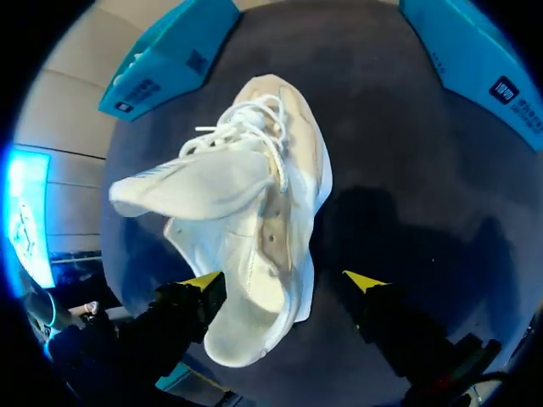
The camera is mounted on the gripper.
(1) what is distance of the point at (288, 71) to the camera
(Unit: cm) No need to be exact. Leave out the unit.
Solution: 20
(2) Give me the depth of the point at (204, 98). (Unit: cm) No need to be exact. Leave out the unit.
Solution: 25
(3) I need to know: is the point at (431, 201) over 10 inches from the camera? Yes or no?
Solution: no
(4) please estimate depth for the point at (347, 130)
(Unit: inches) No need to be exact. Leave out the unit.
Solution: 7
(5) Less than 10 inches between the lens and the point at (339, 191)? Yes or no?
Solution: yes
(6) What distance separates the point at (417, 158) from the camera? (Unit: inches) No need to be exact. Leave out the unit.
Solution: 6
